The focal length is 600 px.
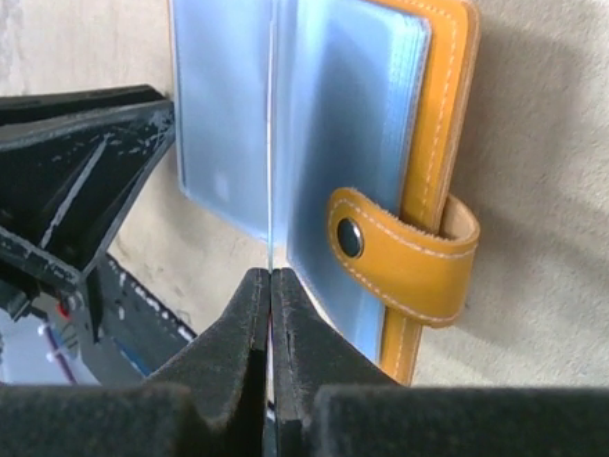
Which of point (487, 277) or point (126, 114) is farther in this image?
point (126, 114)

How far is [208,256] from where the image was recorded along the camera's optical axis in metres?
0.29

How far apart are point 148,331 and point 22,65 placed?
21.3 centimetres

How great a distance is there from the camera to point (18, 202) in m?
0.22

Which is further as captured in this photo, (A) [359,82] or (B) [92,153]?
(B) [92,153]

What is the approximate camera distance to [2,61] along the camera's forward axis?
0.45 metres

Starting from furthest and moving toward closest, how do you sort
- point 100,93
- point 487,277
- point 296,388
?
1. point 100,93
2. point 487,277
3. point 296,388

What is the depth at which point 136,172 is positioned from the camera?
24.3cm

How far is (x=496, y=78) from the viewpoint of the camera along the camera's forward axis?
0.482 ft

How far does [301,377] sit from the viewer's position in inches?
3.21

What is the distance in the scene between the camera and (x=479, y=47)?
0.15 metres

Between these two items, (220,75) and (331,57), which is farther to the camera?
(220,75)

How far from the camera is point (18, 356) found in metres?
0.73

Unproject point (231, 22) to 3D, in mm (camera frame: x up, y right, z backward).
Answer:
(62, -22, -180)

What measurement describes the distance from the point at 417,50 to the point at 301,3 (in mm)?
46

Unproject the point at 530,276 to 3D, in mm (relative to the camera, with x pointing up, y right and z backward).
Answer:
(-12, 58, -156)

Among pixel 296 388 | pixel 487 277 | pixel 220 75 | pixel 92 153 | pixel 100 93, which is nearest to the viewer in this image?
pixel 296 388

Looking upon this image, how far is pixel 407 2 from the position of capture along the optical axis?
0.13m

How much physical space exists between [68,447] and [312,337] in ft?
0.22

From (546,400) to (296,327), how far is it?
0.231 ft

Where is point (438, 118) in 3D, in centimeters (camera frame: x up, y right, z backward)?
(2.4, 2.9, -13.1)

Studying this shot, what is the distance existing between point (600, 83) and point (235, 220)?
12.6cm

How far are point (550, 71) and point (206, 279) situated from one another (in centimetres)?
19.8
